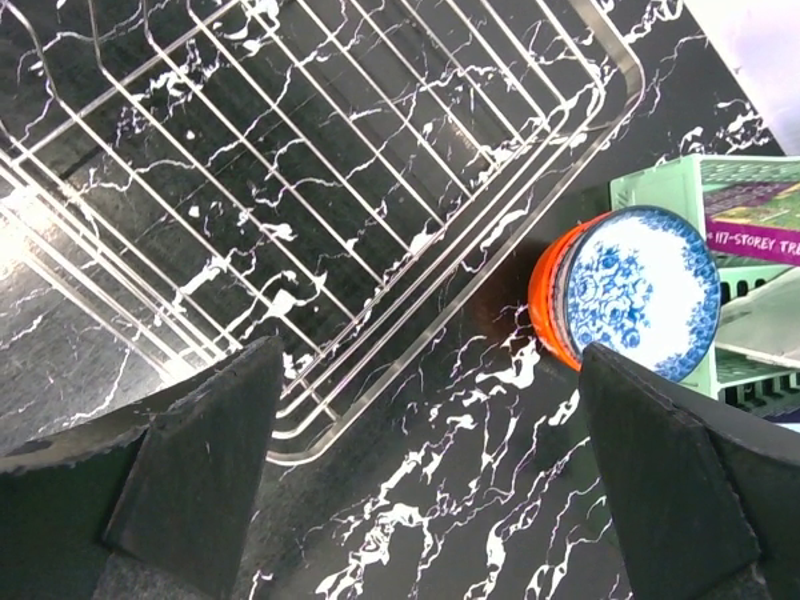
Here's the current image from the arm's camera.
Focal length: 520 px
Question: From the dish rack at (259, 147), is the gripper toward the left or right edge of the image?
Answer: right

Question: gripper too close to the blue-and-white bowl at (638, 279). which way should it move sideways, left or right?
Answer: left

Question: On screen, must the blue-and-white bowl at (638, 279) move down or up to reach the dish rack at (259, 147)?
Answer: up

